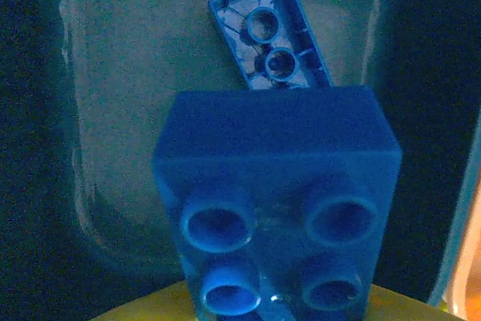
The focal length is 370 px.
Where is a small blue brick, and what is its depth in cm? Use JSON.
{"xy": [276, 179], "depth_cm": 4.9}
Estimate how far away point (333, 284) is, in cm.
6.3
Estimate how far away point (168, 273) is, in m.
0.17
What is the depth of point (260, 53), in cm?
14.8
